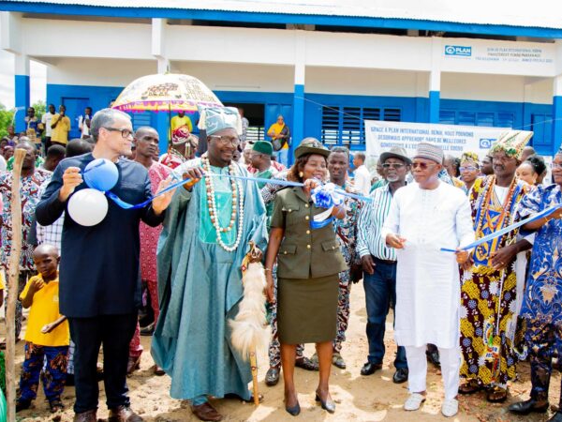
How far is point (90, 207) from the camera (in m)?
3.172
